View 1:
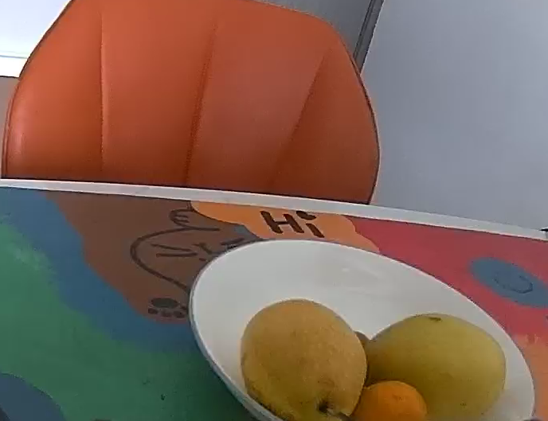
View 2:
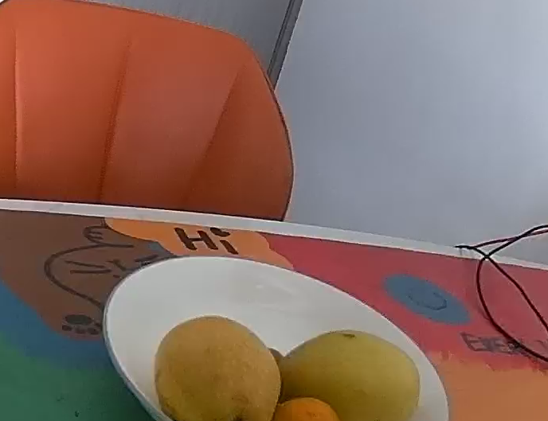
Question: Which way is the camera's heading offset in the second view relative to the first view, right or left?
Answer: right

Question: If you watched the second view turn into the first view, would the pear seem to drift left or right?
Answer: right

